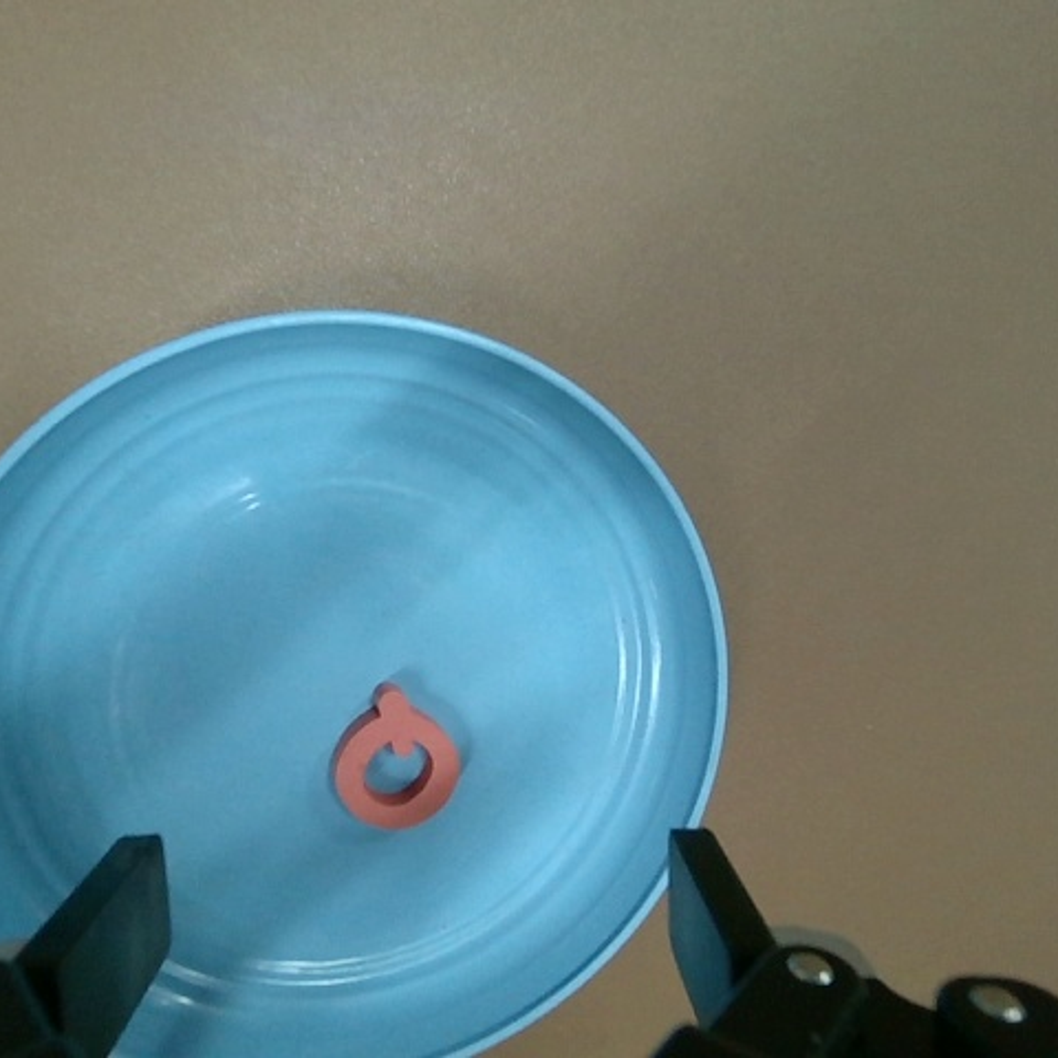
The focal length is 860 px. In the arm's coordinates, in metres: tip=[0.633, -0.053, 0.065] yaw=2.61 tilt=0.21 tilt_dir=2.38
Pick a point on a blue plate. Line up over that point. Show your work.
Blue plate: at (164, 576)
Where the gripper would land: (385, 726)
Gap right in the image ≈ -0.053 m
Gap up in the image ≈ 0.042 m
Image right, in the arm's axes = (cos(yaw), sin(yaw)) = (cos(2.61), sin(2.61)) = (-0.862, 0.507)
Image up, in the arm's axes = (-sin(yaw), cos(yaw)) = (-0.507, -0.862)
Move = gap right * image right + gap up * image up = -0.053 * (-0.862, 0.507) + 0.042 * (-0.507, -0.862) = (0.024, -0.063) m
New position = tip + move = (0.633, -0.053) + (0.024, -0.063) = (0.657, -0.116) m
Length of the move = sqrt(0.024^2 + (-0.063)^2) = 0.067 m
Lined up already (within 0.02 m)? 0.067 >= 0.02, so no
